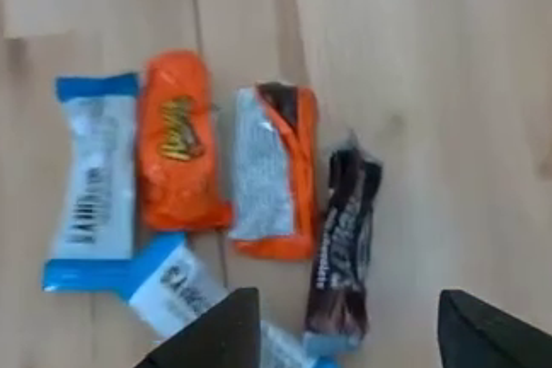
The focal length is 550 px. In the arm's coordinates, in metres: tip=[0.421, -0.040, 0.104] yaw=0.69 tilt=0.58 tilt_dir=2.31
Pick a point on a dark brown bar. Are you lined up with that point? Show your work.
Dark brown bar: at (345, 246)
Where the gripper would land: (339, 327)
Error right in the image ≈ 0.003 m
Error up in the image ≈ 0.030 m
Image right, in the arm's axes = (cos(yaw), sin(yaw)) = (cos(0.69), sin(0.69)) = (0.771, 0.637)
Image up, in the arm's axes = (-sin(yaw), cos(yaw)) = (-0.637, 0.771)
Move = error right × image right + error up × image up = 0.003 × (0.771, 0.637) + 0.030 × (-0.637, 0.771) = (-0.017, 0.025) m
Target = tip + move = (0.421, -0.040) + (-0.017, 0.025) = (0.404, -0.015) m
Length of the move = √((-0.017)² + 0.025²) = 0.030 m
Lined up (within 0.02 m)? 0.030 ≥ 0.02, so no
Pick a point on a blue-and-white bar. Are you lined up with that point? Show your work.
Blue-and-white bar: at (283, 365)
Where the gripper would land: (339, 327)
Error right in the image ≈ -0.020 m
Error up in the image ≈ -0.013 m
Image right, in the arm's axes = (cos(yaw), sin(yaw)) = (cos(0.69), sin(0.69)) = (0.771, 0.637)
Image up, in the arm's axes = (-sin(yaw), cos(yaw)) = (-0.637, 0.771)
Move = error right × image right + error up × image up = -0.020 × (0.771, 0.637) + (-0.013) × (-0.637, 0.771) = (-0.007, -0.023) m
Target = tip + move = (0.421, -0.040) + (-0.007, -0.023) = (0.414, -0.063) m
Length of the move = √((-0.007)² + (-0.023)²) = 0.024 m
Lined up (within 0.02 m)? 0.024 ≥ 0.02, so no
